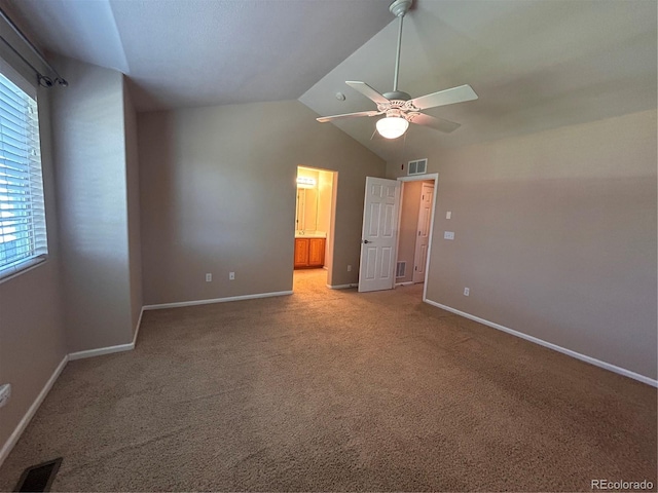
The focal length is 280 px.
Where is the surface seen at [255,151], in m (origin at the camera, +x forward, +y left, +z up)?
(3.96, 1.05, 1.36)

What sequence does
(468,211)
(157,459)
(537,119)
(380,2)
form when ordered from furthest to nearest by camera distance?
(468,211) → (537,119) → (380,2) → (157,459)

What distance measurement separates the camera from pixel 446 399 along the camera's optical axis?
2.13 m

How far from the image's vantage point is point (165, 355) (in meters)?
2.58

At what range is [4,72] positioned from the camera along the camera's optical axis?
1516 mm

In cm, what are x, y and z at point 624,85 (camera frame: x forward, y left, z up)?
(227, -244, 133)

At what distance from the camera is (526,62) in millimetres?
2316

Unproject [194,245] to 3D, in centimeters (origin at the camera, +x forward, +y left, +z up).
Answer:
(380, 185, 1)

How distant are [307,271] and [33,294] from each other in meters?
4.58

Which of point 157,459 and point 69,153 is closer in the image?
point 157,459

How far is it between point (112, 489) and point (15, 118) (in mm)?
2219

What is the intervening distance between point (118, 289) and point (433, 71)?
3.62 metres

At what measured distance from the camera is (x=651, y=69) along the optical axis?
2.07m

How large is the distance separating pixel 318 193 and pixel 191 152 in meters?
3.55

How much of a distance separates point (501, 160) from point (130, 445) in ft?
14.5

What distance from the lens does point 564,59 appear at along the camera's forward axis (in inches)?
86.4

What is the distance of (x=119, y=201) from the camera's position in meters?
2.39

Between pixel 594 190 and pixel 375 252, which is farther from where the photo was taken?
pixel 375 252

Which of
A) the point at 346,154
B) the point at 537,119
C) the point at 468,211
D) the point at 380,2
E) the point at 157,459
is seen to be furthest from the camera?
the point at 346,154

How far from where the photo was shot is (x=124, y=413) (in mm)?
1854

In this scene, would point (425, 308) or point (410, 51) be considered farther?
point (425, 308)

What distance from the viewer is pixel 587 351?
284cm

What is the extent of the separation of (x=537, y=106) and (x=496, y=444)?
3037 mm
